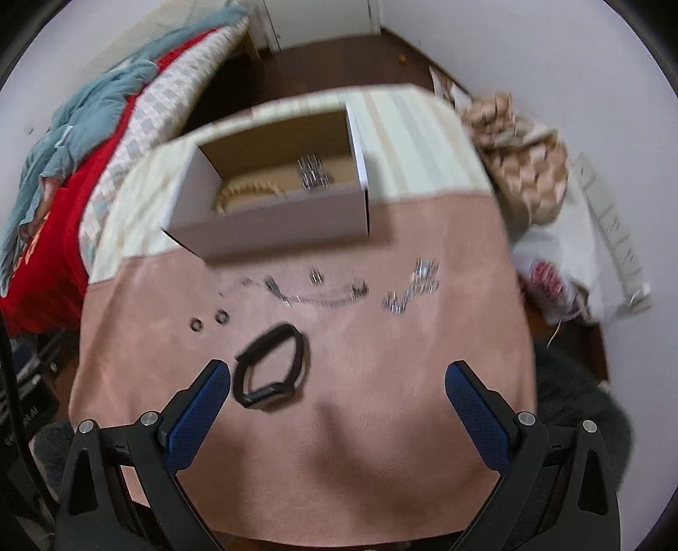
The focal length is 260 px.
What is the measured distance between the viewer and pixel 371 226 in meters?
0.242

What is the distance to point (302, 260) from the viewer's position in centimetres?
24.0

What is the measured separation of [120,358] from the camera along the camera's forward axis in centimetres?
23.2

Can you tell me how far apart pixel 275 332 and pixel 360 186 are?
0.132 meters

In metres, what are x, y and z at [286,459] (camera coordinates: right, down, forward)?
(-0.043, 0.144, 0.182)

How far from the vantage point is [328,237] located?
23.7cm

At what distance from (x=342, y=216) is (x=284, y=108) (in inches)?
10.52

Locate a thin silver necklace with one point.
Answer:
(330, 303)

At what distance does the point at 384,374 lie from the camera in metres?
0.197

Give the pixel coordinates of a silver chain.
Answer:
[312,173]

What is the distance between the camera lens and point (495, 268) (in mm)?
213

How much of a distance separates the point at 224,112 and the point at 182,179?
138.2cm

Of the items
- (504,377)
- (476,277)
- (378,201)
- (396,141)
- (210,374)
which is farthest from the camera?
(396,141)

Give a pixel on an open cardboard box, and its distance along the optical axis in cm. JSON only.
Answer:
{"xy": [271, 224], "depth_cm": 21.5}

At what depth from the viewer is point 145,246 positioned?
0.899 feet

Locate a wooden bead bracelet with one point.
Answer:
(250, 193)

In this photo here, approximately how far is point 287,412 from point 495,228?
0.260 meters

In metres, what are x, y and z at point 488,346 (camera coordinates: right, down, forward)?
(0.128, 0.050, 0.191)

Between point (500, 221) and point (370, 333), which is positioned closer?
point (370, 333)

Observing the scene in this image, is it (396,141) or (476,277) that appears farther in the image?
(396,141)

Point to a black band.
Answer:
(271, 371)

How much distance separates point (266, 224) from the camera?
0.700 ft
